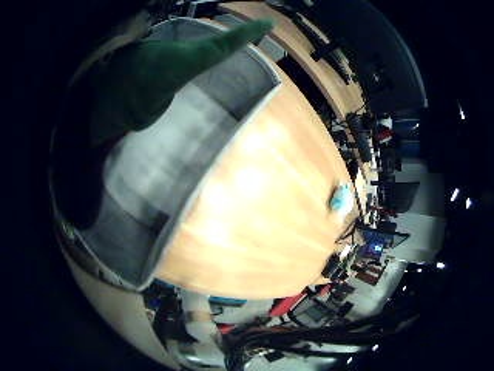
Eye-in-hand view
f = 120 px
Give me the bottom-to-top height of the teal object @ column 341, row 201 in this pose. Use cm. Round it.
9 cm.
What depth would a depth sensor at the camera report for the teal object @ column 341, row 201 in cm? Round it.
40 cm.
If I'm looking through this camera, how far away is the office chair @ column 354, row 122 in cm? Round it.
38 cm.
